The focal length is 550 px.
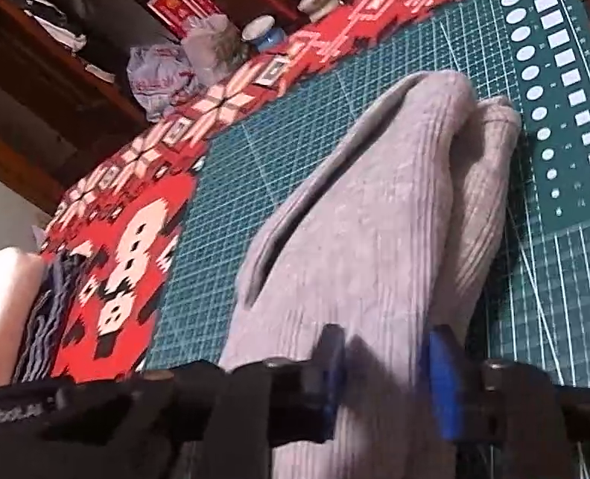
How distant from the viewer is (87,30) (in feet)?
6.537

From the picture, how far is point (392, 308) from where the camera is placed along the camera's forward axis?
0.150 metres

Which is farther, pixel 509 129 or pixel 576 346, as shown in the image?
pixel 509 129

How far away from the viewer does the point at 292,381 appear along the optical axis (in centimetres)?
9.7

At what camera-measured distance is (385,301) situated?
0.499 ft

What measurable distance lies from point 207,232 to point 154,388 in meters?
0.289

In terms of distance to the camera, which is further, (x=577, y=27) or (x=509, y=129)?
(x=577, y=27)

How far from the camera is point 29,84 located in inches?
101.11

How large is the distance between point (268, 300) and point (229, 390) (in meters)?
0.091

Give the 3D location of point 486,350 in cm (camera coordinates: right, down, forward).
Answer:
(6.7, 4.0, 18.5)

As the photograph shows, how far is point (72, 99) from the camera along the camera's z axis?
253.1cm

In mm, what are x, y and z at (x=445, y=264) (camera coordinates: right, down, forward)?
(46, 8, 165)

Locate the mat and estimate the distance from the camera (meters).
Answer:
(570, 266), 0.178 meters

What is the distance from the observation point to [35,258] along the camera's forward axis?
19.43 inches

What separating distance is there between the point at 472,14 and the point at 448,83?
13.3 cm

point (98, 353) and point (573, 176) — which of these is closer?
point (573, 176)

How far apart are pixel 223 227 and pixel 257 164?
5.1 centimetres

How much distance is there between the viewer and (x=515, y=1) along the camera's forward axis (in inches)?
10.80
